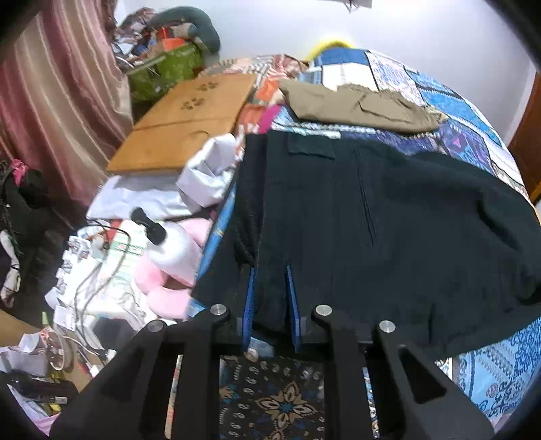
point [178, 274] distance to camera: 284 mm
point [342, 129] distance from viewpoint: 338 mm
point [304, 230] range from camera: 137 mm
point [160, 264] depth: 255 mm
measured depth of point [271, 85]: 721 mm
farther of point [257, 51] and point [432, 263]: point [257, 51]
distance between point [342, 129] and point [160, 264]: 372 mm
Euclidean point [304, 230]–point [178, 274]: 231 mm
